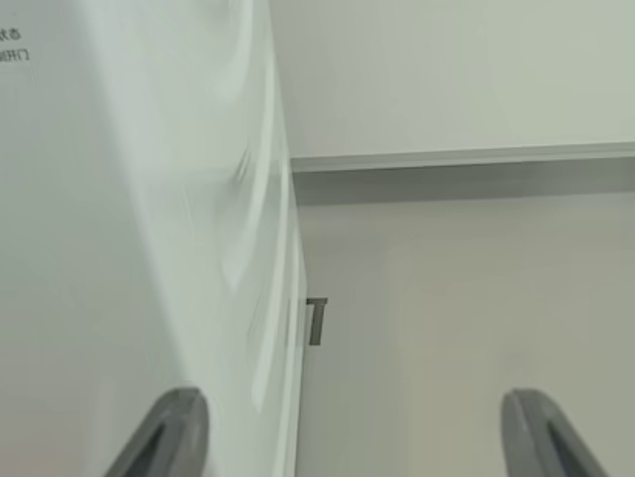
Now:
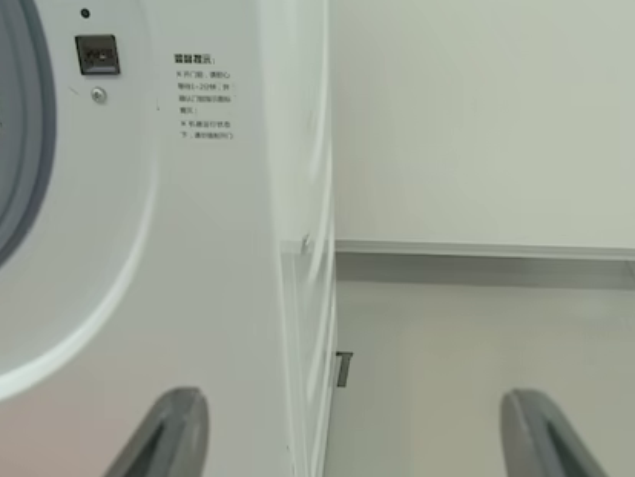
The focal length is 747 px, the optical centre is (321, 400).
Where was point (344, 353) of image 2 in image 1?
[316, 300]
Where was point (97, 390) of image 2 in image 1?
out of view
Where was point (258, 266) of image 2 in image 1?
[120, 261]
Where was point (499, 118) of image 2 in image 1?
out of view
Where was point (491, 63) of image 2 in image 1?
out of view
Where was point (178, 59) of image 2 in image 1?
out of view
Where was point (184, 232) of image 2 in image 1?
out of view
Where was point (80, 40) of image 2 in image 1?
out of view
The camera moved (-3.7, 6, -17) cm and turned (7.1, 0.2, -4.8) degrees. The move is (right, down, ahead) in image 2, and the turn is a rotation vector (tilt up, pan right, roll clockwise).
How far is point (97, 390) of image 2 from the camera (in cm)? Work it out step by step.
In image 1: out of view, so can't triangulate
Estimated depth ≈ 52.8 cm
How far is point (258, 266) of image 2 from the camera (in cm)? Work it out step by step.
In image 1: (120, 261)
Lens distortion: small
Corrected for the turn = (120, 261) rotated by (-7.1, -0.2, 4.8) degrees = (129, 339)
Parallax in x = 129 − 258 = -129 px
Pixels from centre = 129 − 321 = -192 px
Depth = (focal length × move right − pixels from centre × move ahead) / parallax = (747 × (-3.7) − (-192) × (-17)) / (-129) = (-2763.9 − 3264) / (-129) = -6027.9 / (-129) = 46.7 cm
